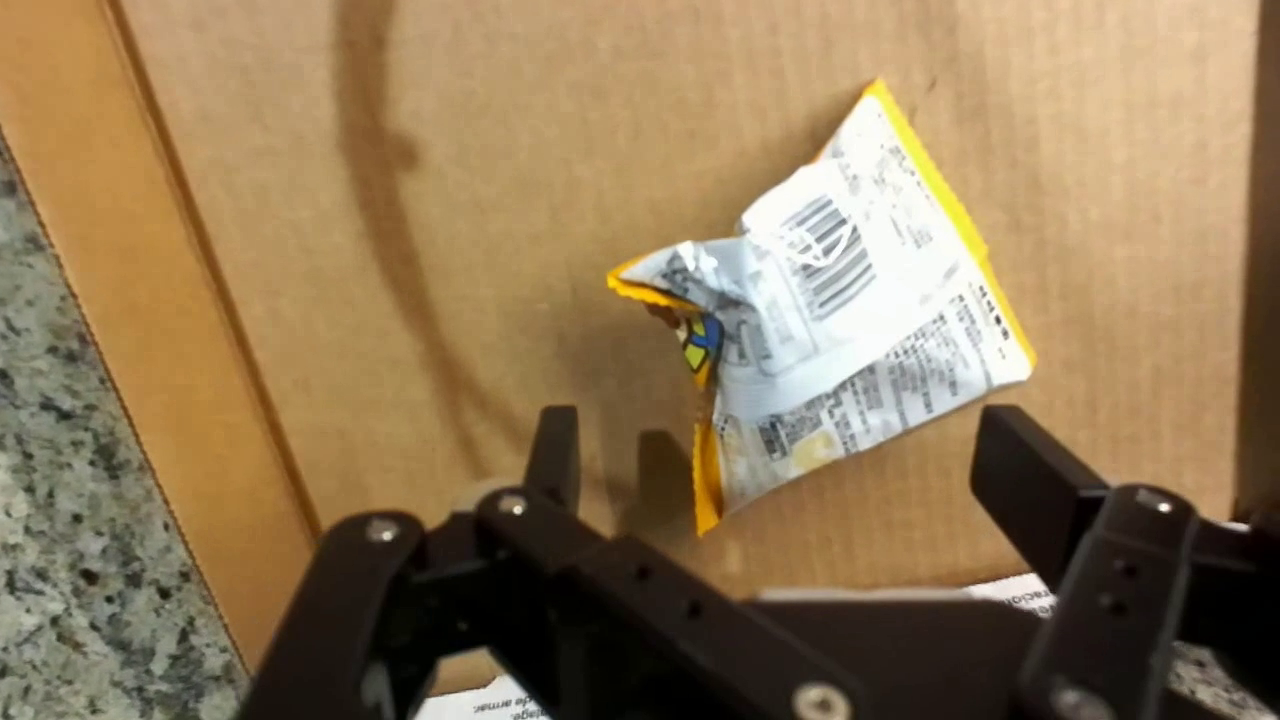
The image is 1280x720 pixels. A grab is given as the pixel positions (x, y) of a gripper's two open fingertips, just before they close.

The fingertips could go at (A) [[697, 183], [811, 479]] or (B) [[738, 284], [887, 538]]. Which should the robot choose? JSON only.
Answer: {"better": "A", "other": "finger_hits_object"}

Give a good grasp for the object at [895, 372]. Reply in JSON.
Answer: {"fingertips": [[748, 161], [859, 462]]}

